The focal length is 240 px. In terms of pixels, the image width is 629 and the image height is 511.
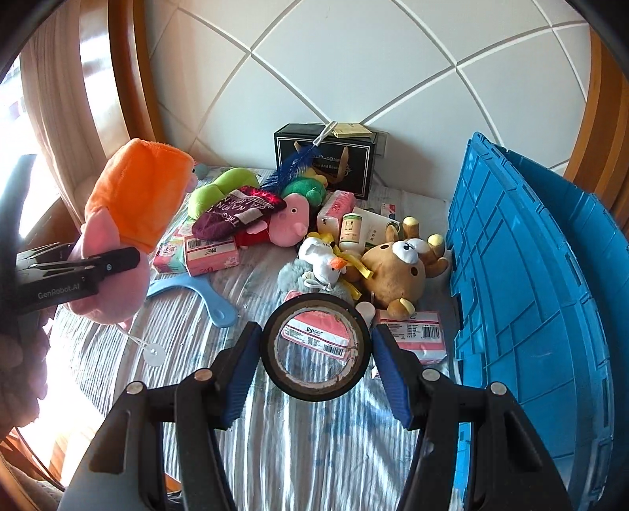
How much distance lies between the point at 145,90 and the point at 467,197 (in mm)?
1048

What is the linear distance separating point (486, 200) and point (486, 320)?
0.165 m

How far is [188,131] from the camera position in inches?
29.63

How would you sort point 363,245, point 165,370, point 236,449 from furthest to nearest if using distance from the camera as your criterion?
point 363,245, point 165,370, point 236,449

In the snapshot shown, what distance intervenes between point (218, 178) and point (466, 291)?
0.614 m

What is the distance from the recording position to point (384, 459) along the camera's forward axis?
0.248 metres

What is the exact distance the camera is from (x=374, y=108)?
0.595 metres

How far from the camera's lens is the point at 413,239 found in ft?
1.395

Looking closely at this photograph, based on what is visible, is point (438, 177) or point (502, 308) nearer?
point (502, 308)

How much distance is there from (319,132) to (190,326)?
55.7 centimetres

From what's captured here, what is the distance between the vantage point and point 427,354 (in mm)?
324

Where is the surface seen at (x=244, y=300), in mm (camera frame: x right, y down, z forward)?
(-136, 87, 457)

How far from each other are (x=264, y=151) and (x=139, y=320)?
644mm

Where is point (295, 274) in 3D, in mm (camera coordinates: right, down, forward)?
(-33, 33, 425)

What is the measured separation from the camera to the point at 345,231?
1.528 feet

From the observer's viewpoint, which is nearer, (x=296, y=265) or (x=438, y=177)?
(x=296, y=265)

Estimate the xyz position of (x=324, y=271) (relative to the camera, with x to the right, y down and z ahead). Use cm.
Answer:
(1.6, 2.4, 38.1)

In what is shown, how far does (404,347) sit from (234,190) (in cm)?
50.2

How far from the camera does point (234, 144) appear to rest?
0.774 meters

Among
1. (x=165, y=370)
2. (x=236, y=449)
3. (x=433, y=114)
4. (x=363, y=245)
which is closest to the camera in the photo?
(x=236, y=449)

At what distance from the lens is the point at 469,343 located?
26.5 centimetres

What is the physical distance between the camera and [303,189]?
0.540 metres

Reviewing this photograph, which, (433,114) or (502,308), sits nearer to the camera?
(502,308)
